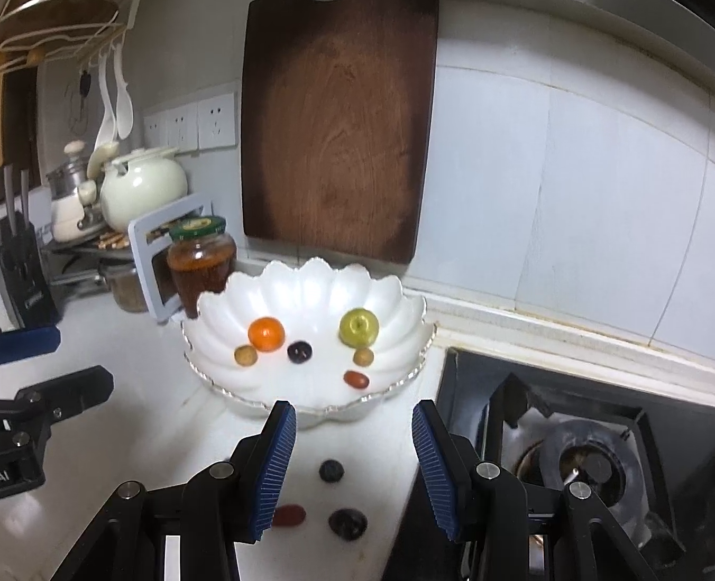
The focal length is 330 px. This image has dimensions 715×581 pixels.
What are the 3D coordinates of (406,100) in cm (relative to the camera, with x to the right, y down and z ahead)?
(5.6, -22.1, 33.0)

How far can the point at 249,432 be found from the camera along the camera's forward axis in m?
0.288

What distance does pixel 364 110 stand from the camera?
13.84 inches

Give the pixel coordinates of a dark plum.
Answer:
(347, 524)

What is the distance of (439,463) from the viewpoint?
79 mm

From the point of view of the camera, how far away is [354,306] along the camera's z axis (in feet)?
1.510

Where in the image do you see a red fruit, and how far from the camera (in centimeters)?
(290, 516), 20.2 centimeters

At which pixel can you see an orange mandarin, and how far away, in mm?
(266, 333), 374 mm

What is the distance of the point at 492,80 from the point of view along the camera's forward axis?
1.004ft

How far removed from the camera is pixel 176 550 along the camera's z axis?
166 millimetres

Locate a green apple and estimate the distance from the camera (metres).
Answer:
(358, 327), 0.380 metres

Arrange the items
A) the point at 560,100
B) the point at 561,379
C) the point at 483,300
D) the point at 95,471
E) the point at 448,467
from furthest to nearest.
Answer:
the point at 483,300 > the point at 561,379 > the point at 560,100 > the point at 95,471 > the point at 448,467

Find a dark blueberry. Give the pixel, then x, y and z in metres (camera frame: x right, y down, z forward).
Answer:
(332,471), at (-0.021, 0.152, 0.245)

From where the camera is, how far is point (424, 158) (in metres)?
0.355

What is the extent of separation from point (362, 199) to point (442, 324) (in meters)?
0.209

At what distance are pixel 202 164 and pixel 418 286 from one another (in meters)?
0.419

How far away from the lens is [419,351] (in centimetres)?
33.2

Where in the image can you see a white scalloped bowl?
(402, 295)

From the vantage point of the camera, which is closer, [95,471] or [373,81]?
[95,471]

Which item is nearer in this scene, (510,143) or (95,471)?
(95,471)

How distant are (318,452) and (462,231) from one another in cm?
31.6

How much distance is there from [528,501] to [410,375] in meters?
0.221

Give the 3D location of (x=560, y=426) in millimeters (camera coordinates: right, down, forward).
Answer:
(188, 120, 238)
